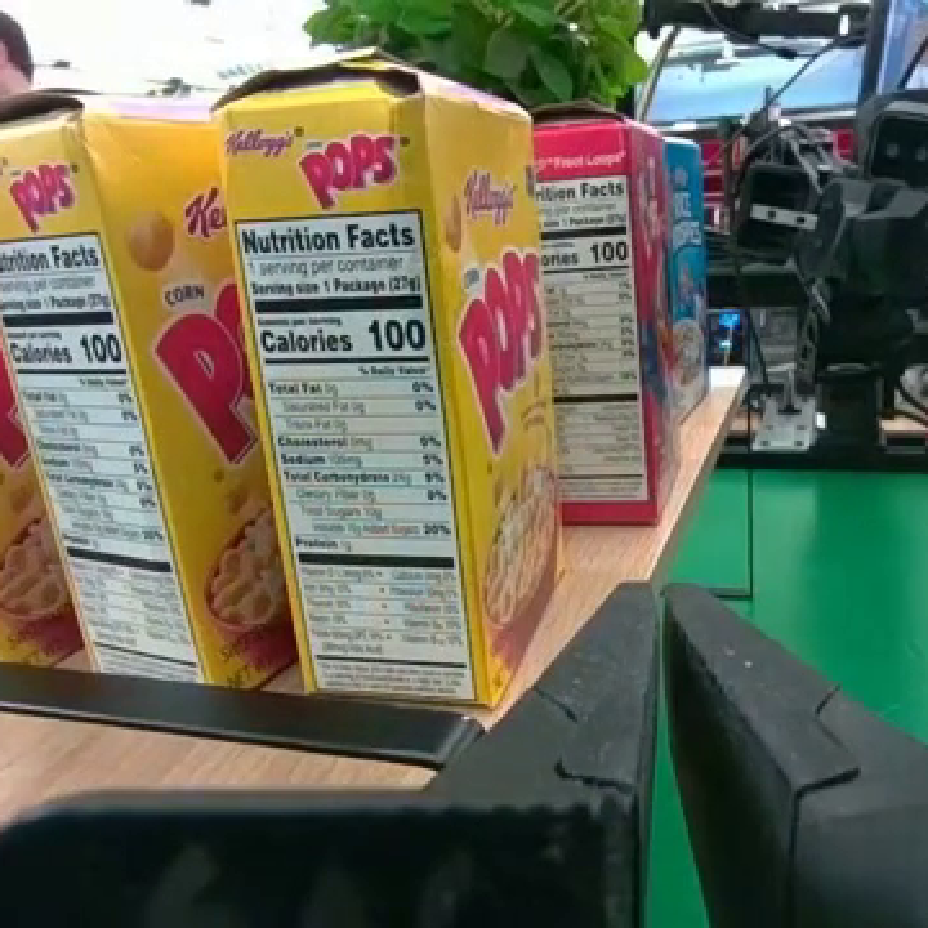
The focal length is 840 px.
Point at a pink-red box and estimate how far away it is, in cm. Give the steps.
Location: (601, 153)
Edges: (597, 112), (618, 522)
Span in the image = √((618 - 597)² + (522 - 112)²) = 411 px
True span ≈ 12.0 cm
Depth = focal length × true span / span in the image = 840 × 12.0 / 411 = 24.5 cm
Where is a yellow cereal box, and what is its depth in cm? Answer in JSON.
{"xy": [377, 158], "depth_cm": 13.8}
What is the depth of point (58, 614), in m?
0.20
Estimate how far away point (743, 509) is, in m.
0.67
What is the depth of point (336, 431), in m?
0.16
